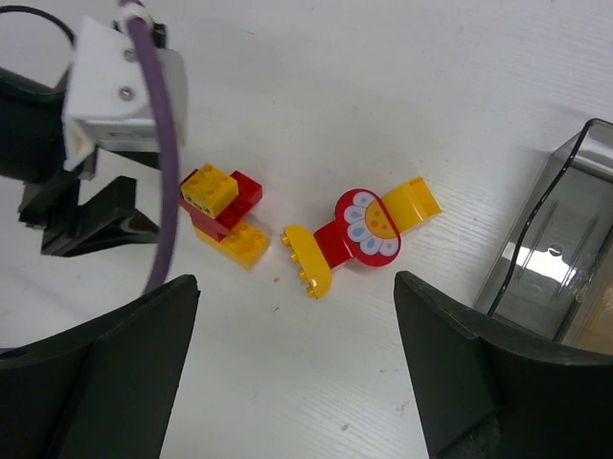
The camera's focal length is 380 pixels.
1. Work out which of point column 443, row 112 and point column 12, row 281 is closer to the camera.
That would be point column 443, row 112.
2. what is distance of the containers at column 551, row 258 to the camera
I'd say 309 mm.
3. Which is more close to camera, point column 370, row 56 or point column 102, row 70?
Pretty sure it's point column 102, row 70.
